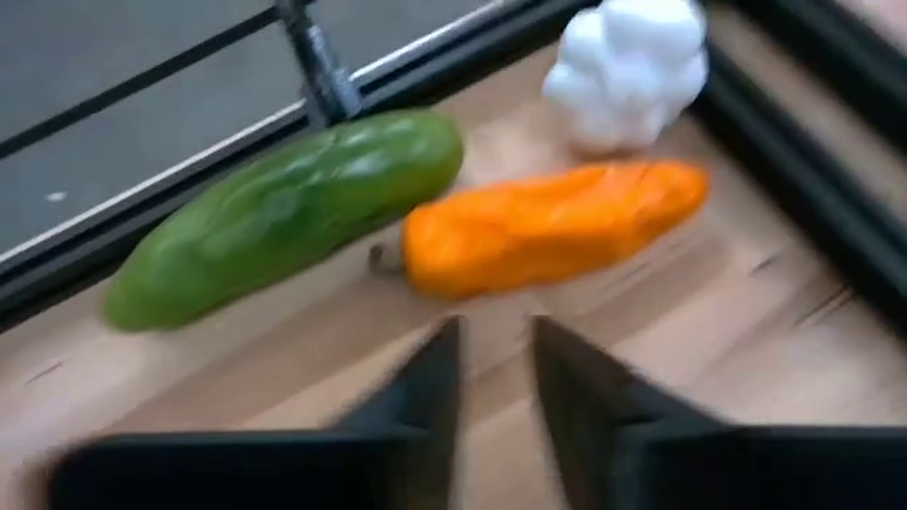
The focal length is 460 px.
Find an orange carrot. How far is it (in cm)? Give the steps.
Location: (546, 225)
Edge pixels: (404, 256), (704, 198)
Size in pixels = √((704 − 404)² + (256 − 198)²) = 306 px
True size ≈ 11.7 cm
Distance = focal length × true size / size in pixels = 460 × 11.7 / 306 = 17.6 cm
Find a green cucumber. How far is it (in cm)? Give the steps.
Location: (284, 213)
Edge pixels: (104, 308), (452, 122)
Size in pixels = √((452 − 104)² + (308 − 122)²) = 395 px
True size ≈ 16.3 cm
Distance = focal length × true size / size in pixels = 460 × 16.3 / 395 = 19.0 cm
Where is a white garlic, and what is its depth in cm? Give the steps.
Location: (632, 64)
Edge pixels: (546, 76), (706, 76)
Size in pixels = 706 − 546 = 160 px
True size ≈ 6.1 cm
Distance = focal length × true size / size in pixels = 460 × 6.1 / 160 = 17.5 cm
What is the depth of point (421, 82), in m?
0.215
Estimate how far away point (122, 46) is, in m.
1.571
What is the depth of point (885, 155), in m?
0.188
